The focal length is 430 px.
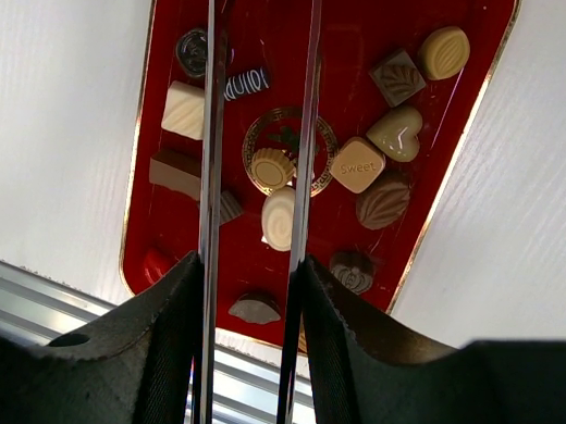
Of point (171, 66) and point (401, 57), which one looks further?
point (171, 66)

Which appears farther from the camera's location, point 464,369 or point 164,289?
point 164,289

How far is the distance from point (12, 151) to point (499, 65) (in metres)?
0.29

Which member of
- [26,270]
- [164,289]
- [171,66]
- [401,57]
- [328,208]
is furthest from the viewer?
[26,270]

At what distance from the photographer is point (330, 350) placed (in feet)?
0.28

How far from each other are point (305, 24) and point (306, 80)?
0.091 feet

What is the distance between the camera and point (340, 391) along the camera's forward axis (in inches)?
3.01

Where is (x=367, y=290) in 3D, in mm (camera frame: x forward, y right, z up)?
(263, 51, -48)

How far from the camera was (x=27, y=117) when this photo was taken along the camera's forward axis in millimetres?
255

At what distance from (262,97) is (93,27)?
0.339 feet

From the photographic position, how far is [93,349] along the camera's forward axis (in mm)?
65

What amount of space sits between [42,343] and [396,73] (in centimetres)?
31.4

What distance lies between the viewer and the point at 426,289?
0.881 ft

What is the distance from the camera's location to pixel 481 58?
205 millimetres

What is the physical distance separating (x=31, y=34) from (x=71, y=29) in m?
0.03

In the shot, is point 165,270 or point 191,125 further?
point 165,270

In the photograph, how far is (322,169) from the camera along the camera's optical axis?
244mm

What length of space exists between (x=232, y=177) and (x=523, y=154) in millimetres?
159

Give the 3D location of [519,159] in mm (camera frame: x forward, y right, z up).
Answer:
(234, 127, 28)

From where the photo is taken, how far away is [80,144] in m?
0.26

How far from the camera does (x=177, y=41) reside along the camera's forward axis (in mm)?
214

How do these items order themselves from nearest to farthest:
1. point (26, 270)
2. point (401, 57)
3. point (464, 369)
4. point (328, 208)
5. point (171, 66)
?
point (464, 369), point (401, 57), point (171, 66), point (328, 208), point (26, 270)

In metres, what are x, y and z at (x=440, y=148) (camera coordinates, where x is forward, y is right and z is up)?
(0.227, 0.082, 0.033)
